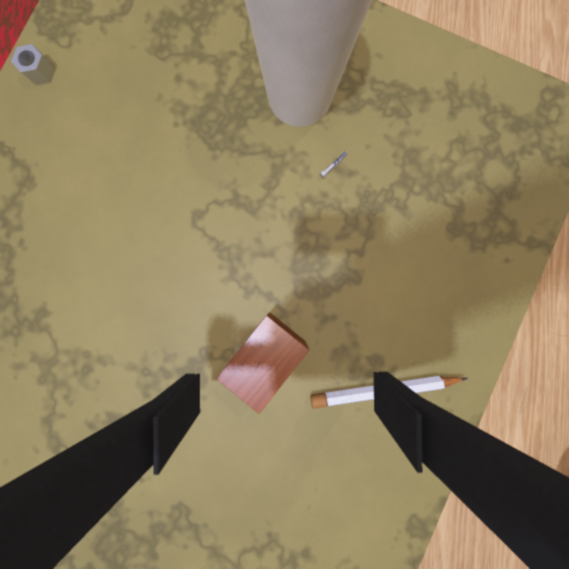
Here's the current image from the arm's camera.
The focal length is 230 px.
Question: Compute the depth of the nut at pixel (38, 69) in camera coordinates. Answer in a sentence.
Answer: In this image, the depth of the nut at pixel (38, 69) is roughly 16.4 cm.

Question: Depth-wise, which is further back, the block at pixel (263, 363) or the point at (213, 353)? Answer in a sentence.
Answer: Between the block at pixel (263, 363) and the point at (213, 353), the more distant from the lens is the point at (213, 353).

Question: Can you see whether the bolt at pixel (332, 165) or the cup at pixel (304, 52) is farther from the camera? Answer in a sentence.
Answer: Of the bolt at pixel (332, 165) and the cup at pixel (304, 52), the more distant from the viewpoint is the bolt.

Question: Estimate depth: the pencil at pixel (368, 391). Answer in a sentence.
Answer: The z-distance from the camera to the pencil at pixel (368, 391) is 15.4 cm.

